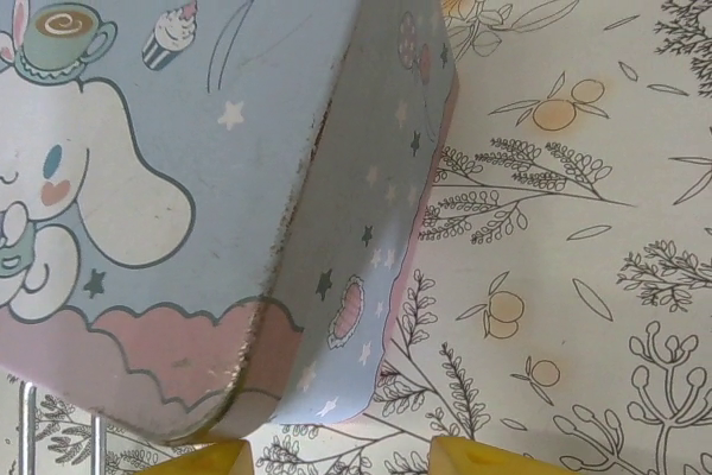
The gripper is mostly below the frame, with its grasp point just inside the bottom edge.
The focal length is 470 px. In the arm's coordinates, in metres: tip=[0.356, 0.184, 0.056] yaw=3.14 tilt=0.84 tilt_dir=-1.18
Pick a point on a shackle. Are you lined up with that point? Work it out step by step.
Shackle: at (26, 434)
Going straight down, the gripper lands at: (400, 453)
Gap right in the image ≈ -0.160 m
Gap up in the image ≈ 0.008 m
Image right, in the arm's axes = (cos(yaw), sin(yaw)) = (cos(3.14), sin(3.14)) = (-1.000, 0.002)
Image up, in the arm's axes = (-sin(yaw), cos(yaw)) = (-0.002, -1.000)
Move = gap right * image right + gap up * image up = -0.160 * (-1.000, 0.002) + 0.008 * (-0.002, -1.000) = (0.160, -0.008) m
Goal = tip + move = (0.356, 0.184) + (0.160, -0.008) = (0.516, 0.176) m
Length of the move = sqrt(0.160^2 + (-0.008)^2) = 0.160 m
Lined up (within 0.02 m)? 0.160 >= 0.02, so no
